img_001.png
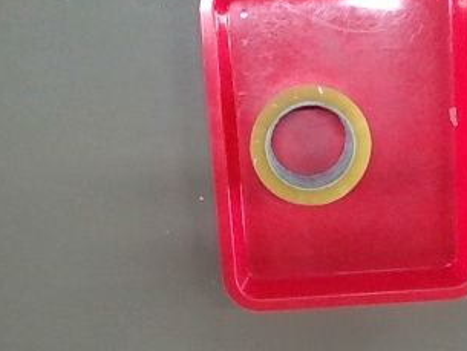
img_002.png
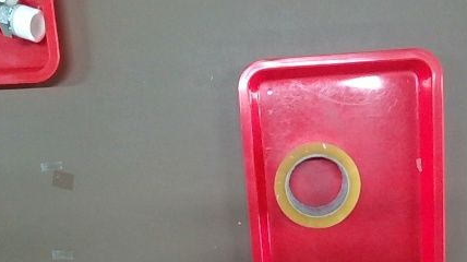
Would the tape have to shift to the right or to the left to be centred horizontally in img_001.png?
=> left
